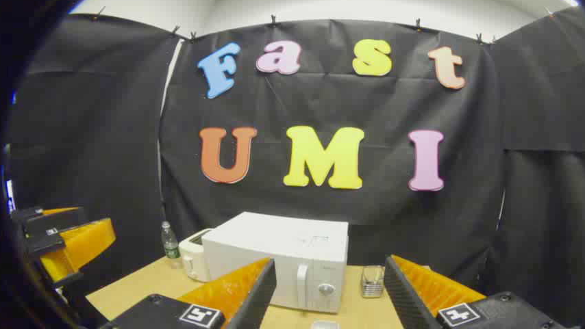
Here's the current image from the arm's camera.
depth from camera for point (450, 89)
Roughly is fine.
about 808 mm
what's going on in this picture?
a gripper with orange fingers faces a table with a white microwave and a few other items, in front of a black backdrop with colorful letters on it.
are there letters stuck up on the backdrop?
yes, there are colorful letters on it.
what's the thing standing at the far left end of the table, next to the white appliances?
it's a plastic bottle with a green label.
